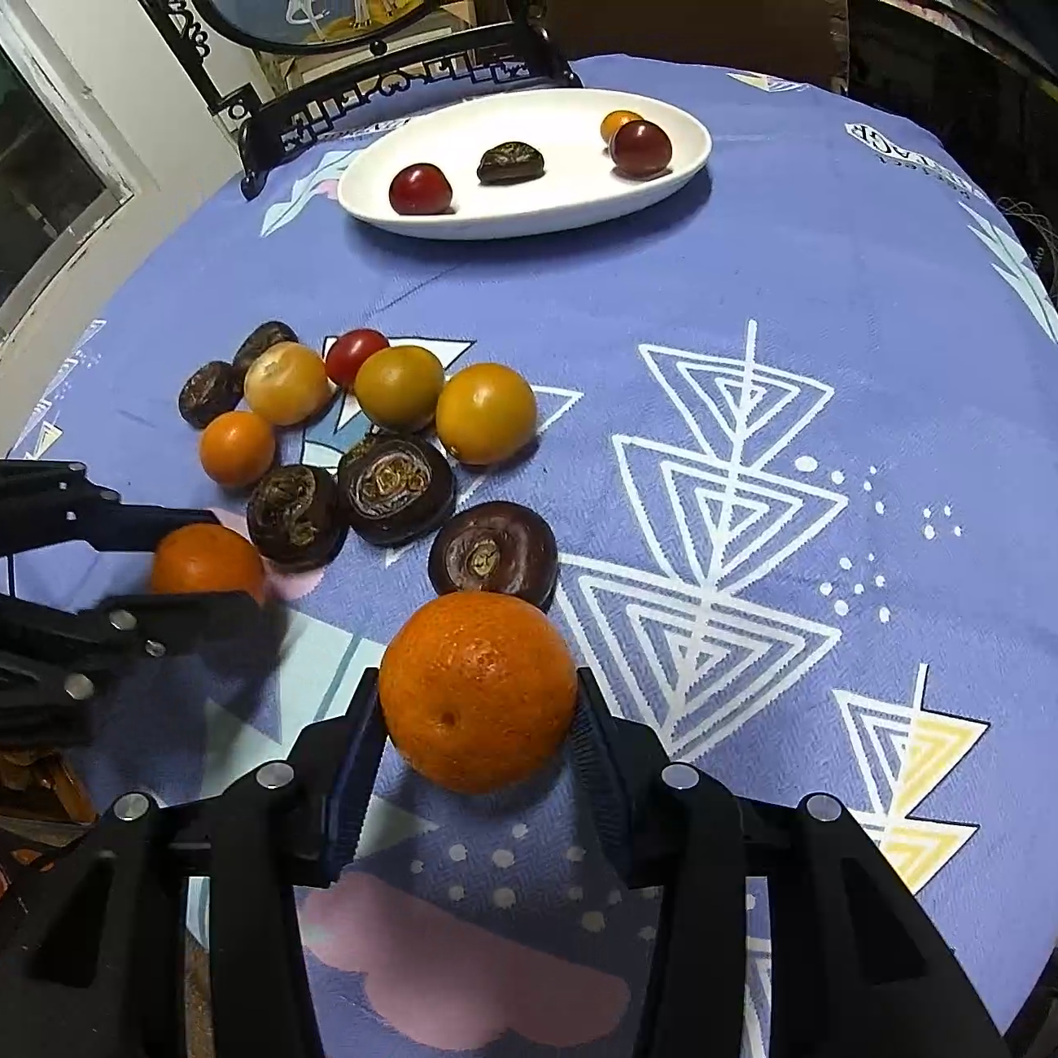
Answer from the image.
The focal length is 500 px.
the biggest orange fruit at <478, 674> est. width ... 42 millimeters.
the red tomato at <356, 343> depth ... 206 millimeters.
far object the biggest orange fruit at <478, 674> vs the white plate at <434, 137> ... The white plate.
